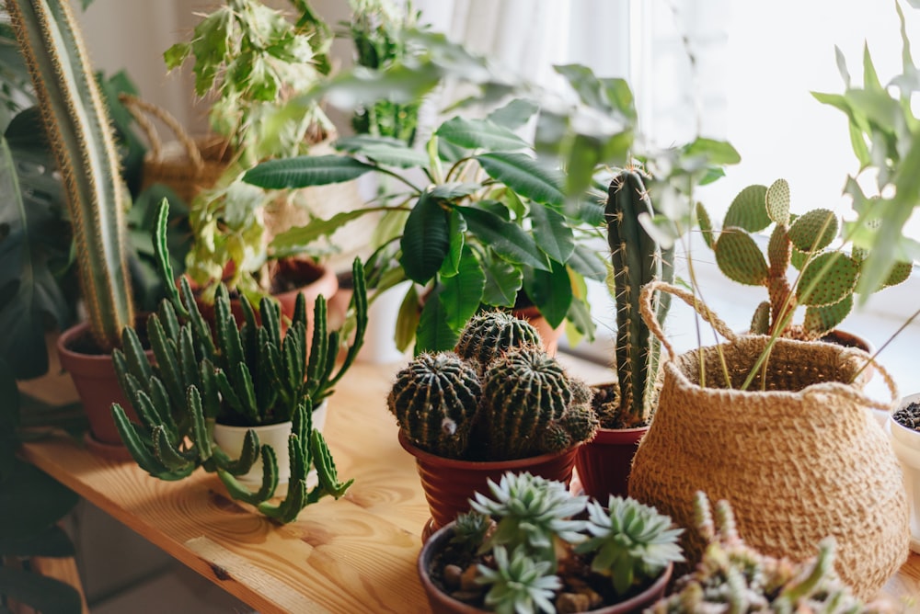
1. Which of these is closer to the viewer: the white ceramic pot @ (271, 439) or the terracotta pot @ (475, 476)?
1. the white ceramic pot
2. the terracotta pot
2
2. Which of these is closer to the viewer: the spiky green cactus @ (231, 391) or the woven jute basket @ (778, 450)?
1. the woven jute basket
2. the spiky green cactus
1
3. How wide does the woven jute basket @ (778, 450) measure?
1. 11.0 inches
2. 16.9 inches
1
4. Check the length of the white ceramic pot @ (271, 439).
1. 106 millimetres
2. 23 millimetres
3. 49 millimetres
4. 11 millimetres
1
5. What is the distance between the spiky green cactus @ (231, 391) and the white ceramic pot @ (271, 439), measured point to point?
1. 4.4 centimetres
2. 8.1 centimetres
2
